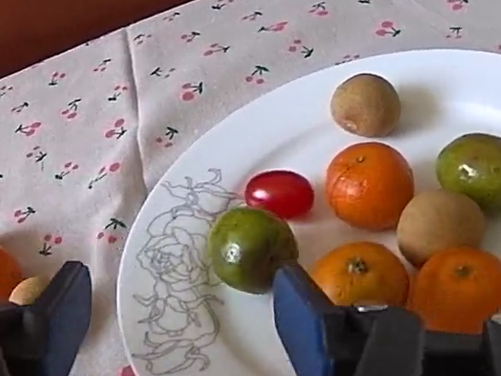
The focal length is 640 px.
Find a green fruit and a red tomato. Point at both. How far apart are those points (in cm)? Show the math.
Green fruit: at (250, 241), depth ≈ 20.3 cm
Red tomato: at (278, 191), depth ≈ 23.5 cm
Gap across the image ≈ 1.9 cm
Depth gap = 23.5 - 20.3 = 3.2 cm
Distance = √(gap across the image² + depth gap²) = √(1.9² + 3.2²) = 3.7 cm
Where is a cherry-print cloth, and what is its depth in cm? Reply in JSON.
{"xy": [50, 160], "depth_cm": 33.8}
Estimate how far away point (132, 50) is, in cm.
39.7
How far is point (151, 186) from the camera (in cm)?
29.0
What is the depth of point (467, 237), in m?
0.18
